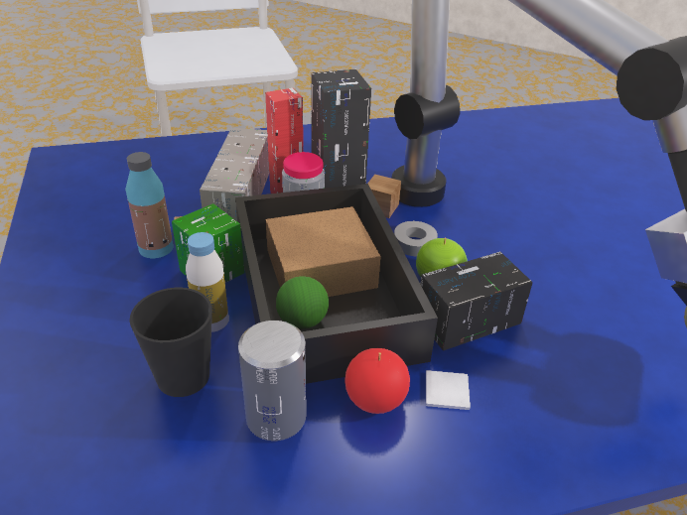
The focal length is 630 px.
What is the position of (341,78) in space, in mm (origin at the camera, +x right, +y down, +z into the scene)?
(-4, -269, 944)

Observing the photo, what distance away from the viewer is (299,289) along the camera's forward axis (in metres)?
0.770

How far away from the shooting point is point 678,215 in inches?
26.08

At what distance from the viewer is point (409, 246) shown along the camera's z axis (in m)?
0.929

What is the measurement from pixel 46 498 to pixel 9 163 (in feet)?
6.552

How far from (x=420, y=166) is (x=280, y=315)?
14.80 inches

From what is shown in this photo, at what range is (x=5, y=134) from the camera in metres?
2.466

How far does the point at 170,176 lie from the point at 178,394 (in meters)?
0.494

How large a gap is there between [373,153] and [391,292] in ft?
1.324

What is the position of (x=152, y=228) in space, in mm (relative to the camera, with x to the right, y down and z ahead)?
(-268, -40, 885)

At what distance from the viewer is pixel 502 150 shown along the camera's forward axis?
1206 mm

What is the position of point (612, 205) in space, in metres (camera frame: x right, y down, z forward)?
(0.458, -0.088, 1.063)

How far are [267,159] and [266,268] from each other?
0.262 m

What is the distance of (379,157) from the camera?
3.840ft

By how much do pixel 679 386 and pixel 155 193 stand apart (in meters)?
0.712

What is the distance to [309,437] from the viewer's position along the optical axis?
0.683 m

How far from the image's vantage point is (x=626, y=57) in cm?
62.7

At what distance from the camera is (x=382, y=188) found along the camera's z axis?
0.999 m

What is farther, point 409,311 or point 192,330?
point 409,311
